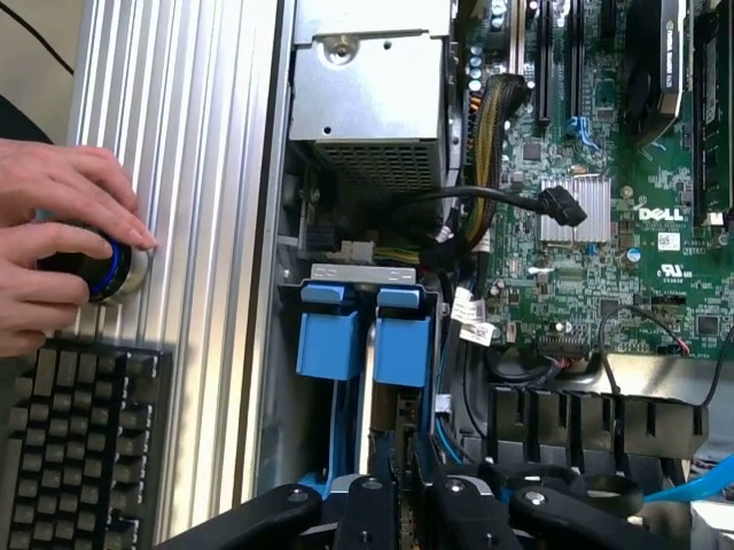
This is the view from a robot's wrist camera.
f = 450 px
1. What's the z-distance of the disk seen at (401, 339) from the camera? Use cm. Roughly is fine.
18 cm
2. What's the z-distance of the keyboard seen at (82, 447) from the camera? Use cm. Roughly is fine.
34 cm
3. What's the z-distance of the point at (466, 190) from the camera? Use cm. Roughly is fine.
23 cm
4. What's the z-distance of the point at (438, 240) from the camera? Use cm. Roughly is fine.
32 cm
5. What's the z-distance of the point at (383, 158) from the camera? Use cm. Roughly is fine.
20 cm
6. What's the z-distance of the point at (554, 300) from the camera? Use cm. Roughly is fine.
30 cm
